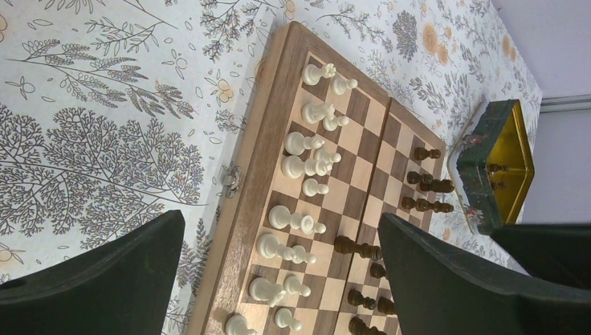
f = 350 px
Depth estimate for the board near (254, 164), please. Report lengths in cm. Format: JSON
Answer: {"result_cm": 27.1}
For this image, determine the depth of the surface at (535, 35). Report lengths in cm. Format: JSON
Answer: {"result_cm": 68.4}
Work out how far the surface at (148, 120) is from the camera's viewpoint. Report lengths in cm. Format: JSON
Answer: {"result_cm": 24.0}
Out of the tin near (499, 169) and the surface at (278, 67), which is closer in? Format: JSON
Answer: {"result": "surface at (278, 67)"}
How far does the surface at (55, 246) lie from the point of view of this shot? Report lengths in cm. Format: JSON
Answer: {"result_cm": 20.5}
Depth reading at the surface at (505, 283)? Report lengths in cm. Format: JSON
Answer: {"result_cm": 7.4}
How far off is the surface at (123, 26) from whoever took this picture? Report lengths in cm. Format: JSON
Answer: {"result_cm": 22.7}
